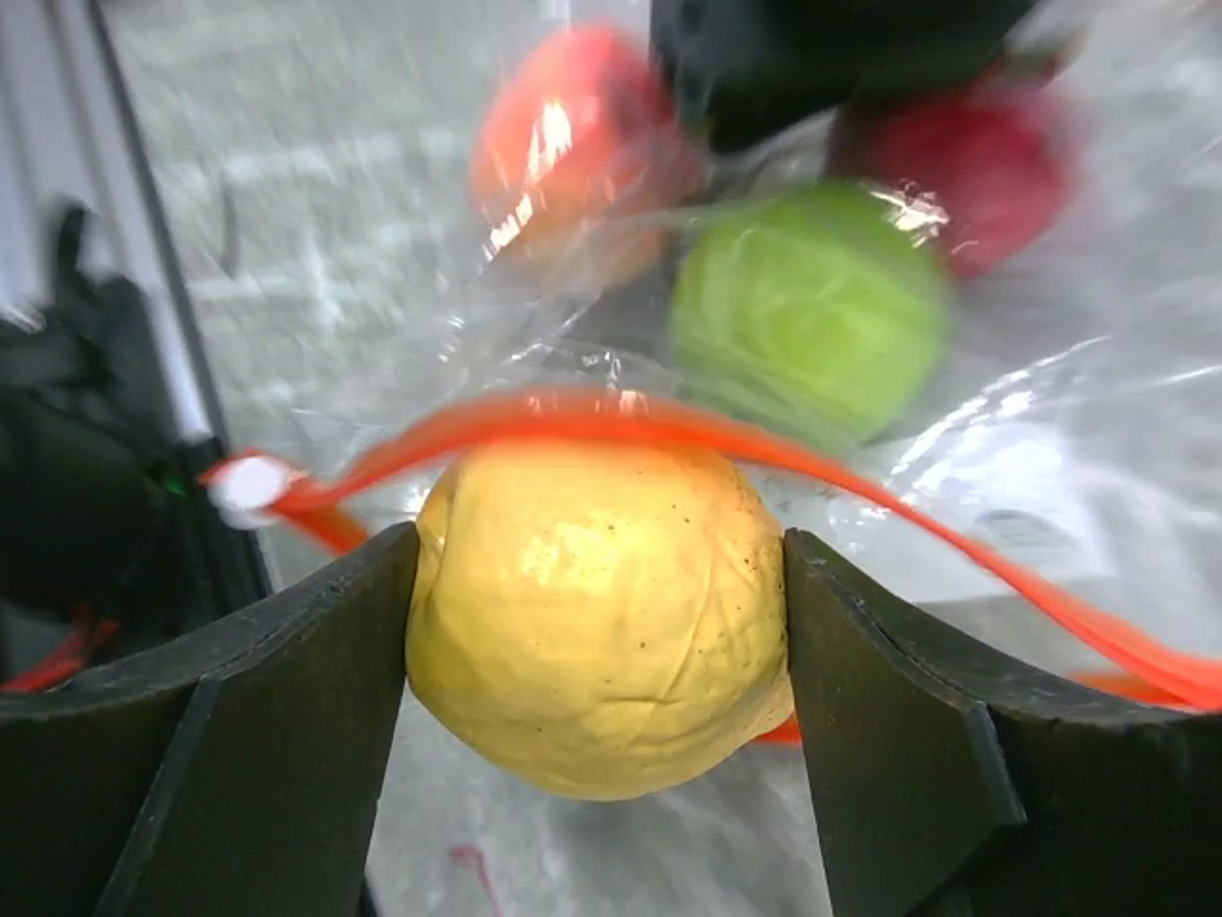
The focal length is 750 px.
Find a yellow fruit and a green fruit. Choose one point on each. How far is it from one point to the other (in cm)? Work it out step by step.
Yellow fruit: at (596, 625), depth: about 11.7 cm
Green fruit: at (808, 314), depth: about 21.1 cm
Offset across the image: about 8.6 cm
Depth offset = 21.1 - 11.7 = 9.4 cm
Straight-line distance = sqrt(offset across the image^2 + depth offset^2) = sqrt(8.6^2 + 9.4^2) = 12.7 cm
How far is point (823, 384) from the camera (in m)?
0.216
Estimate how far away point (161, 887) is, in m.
0.070
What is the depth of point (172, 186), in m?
0.317
